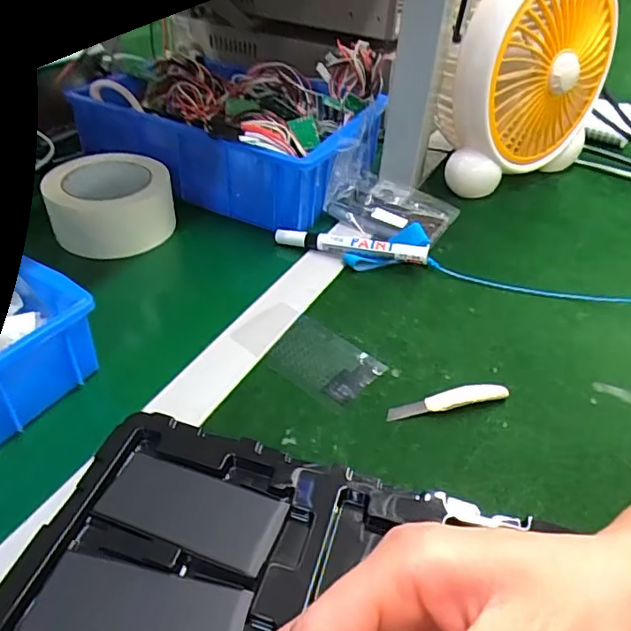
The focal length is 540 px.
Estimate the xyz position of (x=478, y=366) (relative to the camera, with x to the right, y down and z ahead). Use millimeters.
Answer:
(122, 38, 406)

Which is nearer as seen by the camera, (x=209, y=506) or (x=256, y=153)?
(x=209, y=506)

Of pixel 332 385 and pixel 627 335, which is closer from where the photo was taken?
pixel 332 385

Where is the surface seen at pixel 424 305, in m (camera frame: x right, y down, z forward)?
(0.091, -0.009, 0.455)

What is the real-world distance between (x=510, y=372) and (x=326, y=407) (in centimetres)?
14.3

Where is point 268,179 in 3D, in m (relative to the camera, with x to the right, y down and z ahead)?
(-0.043, -0.125, 0.499)

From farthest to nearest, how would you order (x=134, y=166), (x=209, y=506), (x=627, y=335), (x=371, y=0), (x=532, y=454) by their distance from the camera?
1. (x=371, y=0)
2. (x=134, y=166)
3. (x=627, y=335)
4. (x=532, y=454)
5. (x=209, y=506)

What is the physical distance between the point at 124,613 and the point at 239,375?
0.168 metres

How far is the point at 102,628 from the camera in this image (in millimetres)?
252

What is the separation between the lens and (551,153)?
621mm

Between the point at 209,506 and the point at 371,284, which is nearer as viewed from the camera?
the point at 209,506

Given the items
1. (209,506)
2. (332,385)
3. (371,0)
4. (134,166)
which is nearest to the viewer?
(209,506)

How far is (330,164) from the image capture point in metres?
0.507

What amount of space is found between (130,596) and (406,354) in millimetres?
242

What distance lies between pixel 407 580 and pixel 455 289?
1.094 ft

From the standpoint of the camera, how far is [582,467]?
13.37 inches

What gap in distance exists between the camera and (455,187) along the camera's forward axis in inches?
23.87

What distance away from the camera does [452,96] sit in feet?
1.797

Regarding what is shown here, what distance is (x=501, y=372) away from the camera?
1.319 ft

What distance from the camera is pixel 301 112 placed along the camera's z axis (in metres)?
0.586

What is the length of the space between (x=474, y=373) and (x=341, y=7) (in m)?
0.462

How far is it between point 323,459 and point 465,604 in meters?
0.176

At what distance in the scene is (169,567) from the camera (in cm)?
27.4
